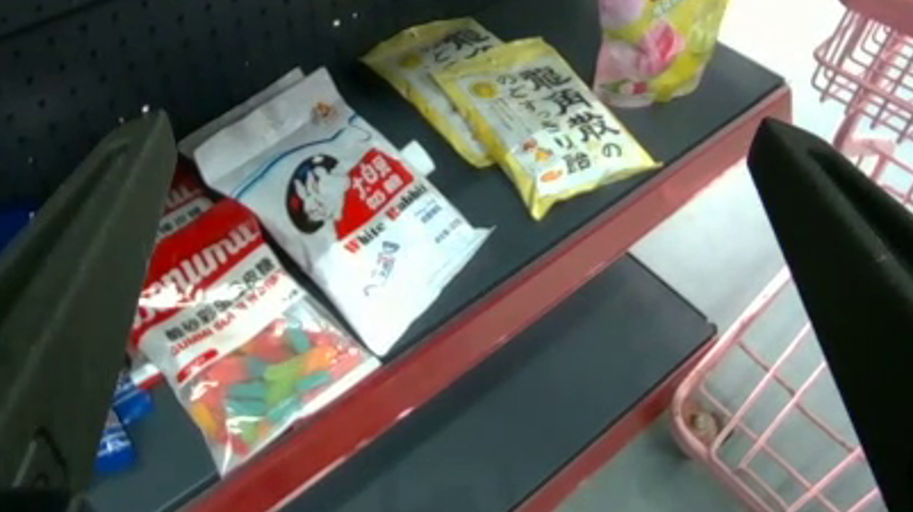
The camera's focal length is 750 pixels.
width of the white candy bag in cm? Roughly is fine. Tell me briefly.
Something like 12 cm.
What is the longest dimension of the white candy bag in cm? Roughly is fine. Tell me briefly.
That's around 21 cm.
